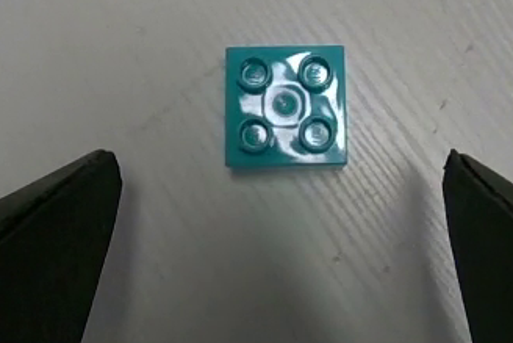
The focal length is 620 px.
(1) Q: how far are the fingertips from the teal-blue square lego at [286, 107]?
Solution: The gap is 1.7cm.
